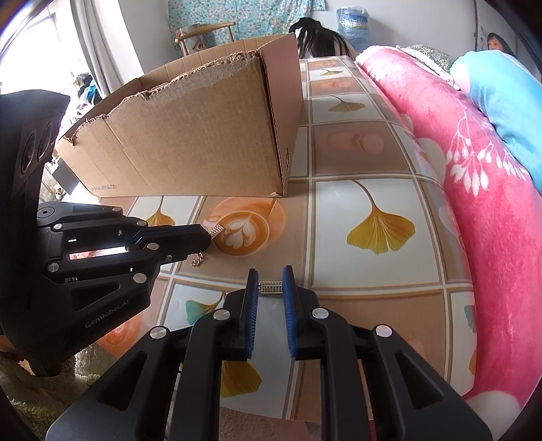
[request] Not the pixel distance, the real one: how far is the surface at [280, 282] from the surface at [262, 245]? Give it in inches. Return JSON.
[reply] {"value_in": 1.2}
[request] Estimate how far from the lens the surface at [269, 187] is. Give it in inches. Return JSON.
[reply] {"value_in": 6.3}
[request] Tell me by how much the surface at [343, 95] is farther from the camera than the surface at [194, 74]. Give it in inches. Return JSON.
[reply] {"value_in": 6.9}
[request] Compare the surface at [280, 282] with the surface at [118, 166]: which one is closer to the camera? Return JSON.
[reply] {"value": "surface at [280, 282]"}
